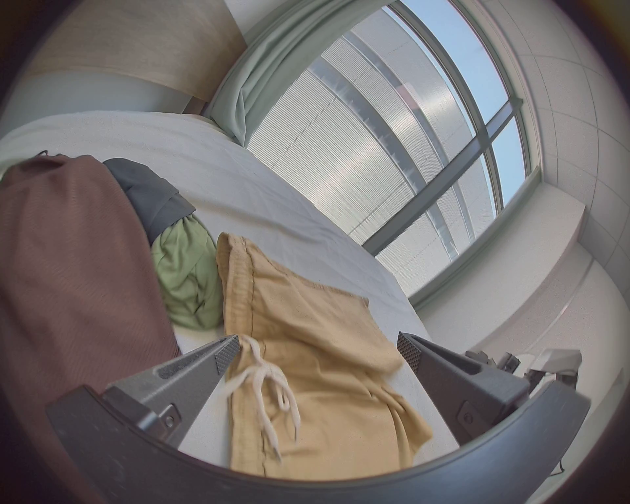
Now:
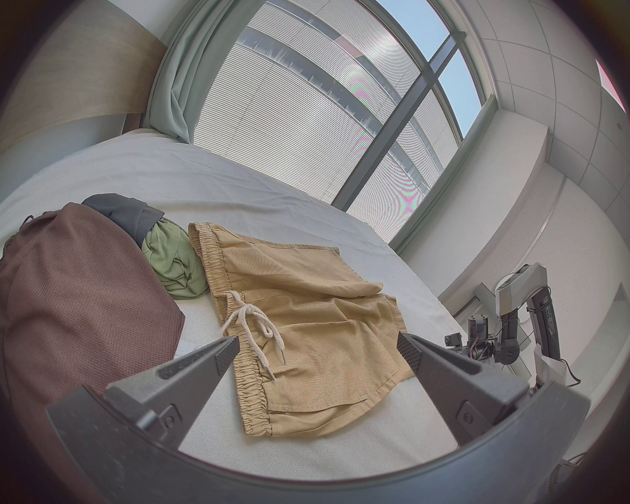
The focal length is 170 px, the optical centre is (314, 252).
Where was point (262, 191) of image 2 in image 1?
[301, 217]
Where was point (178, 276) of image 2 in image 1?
[188, 298]
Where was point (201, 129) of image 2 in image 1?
[255, 140]
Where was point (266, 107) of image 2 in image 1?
[323, 136]
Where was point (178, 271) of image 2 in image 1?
[190, 292]
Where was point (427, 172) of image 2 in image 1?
[459, 237]
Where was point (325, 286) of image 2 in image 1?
[357, 351]
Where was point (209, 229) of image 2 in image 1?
[243, 248]
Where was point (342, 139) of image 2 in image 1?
[387, 186]
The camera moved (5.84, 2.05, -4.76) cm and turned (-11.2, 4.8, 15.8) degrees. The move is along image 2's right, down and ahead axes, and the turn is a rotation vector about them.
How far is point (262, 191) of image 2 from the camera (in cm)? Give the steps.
Match in image 1: (301, 217)
Lens distortion: small
With the camera's turn undone = (301, 217) rotated by (11.2, -4.8, -15.8) degrees = (271, 188)
Disparity in x = 271 − 262 = 9 px, too small to triangulate
Estimated depth ≈ 72.1 cm
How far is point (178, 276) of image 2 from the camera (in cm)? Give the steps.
Match in image 1: (188, 298)
Lens distortion: too large to triangulate
Estimated depth ≈ 19.4 cm
